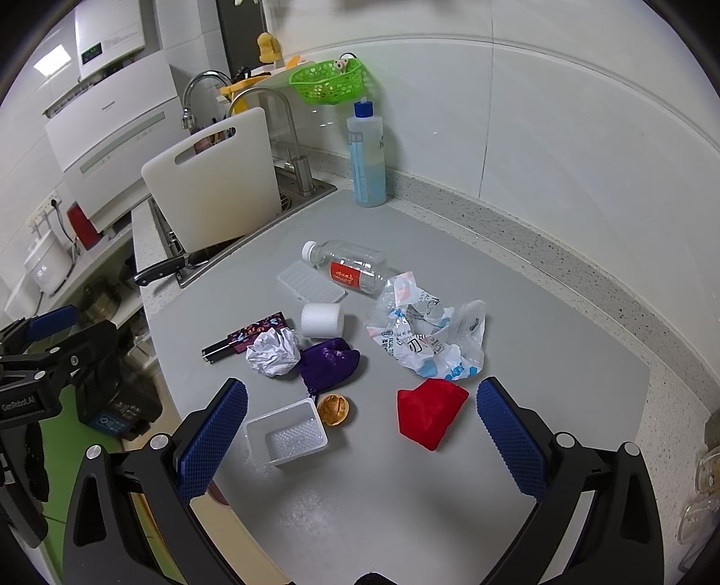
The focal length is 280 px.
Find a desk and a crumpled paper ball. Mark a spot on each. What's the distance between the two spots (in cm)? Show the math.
Desk: pixel (562, 360), depth ≈ 28.7 cm
Crumpled paper ball: pixel (272, 351), depth ≈ 29.4 cm
Difference across the image ≈ 36.2 cm
Depth difference = 29.4 - 28.7 = 0.7 cm
Straight-line distance = √(difference across the image² + depth difference²) = √(36.2² + 0.7²) = 36.2 cm
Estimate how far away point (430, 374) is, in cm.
25.6
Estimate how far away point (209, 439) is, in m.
0.072
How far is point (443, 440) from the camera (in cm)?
25.4
